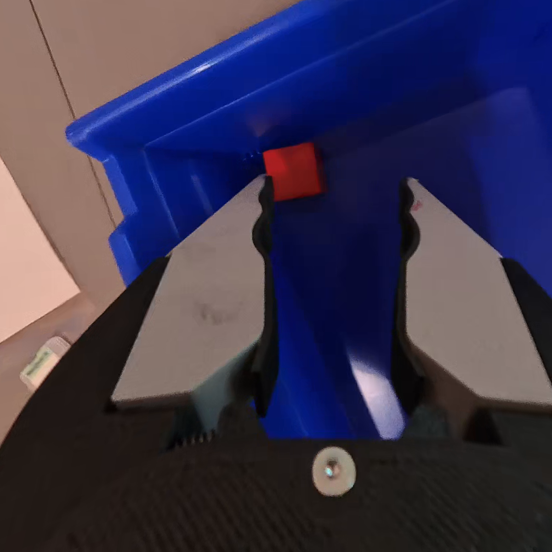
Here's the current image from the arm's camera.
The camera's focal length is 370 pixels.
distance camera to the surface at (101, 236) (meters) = 0.243
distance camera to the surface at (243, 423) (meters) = 0.064
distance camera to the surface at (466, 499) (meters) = 0.049
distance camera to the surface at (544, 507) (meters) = 0.047
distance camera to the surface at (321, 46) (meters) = 0.105
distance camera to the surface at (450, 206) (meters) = 0.181
